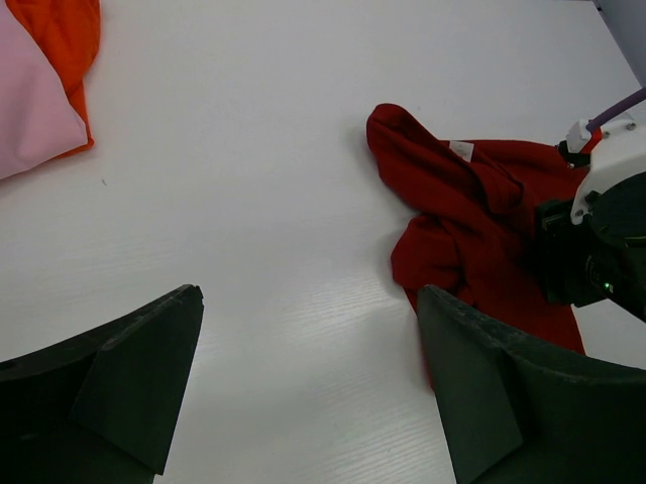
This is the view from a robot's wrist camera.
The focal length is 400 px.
Would you say point (599, 268) is behind point (292, 143), depth-wise, from the camera's view? Return JSON.
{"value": false}
Would you say point (534, 324) is behind point (474, 22), depth-wise, from the camera's view? Return JSON.
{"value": false}
Would you say point (528, 462) is behind point (271, 325), depth-wise, from the camera's view? Return JSON.
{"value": false}
Tell me the distance from the viewpoint to point (394, 373). Measure in cm. A rough figure will do. Return JSON.
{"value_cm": 37}
Point (474, 22) and point (271, 325): distance (cm)? A rough figure will do. Return JSON.
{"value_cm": 54}
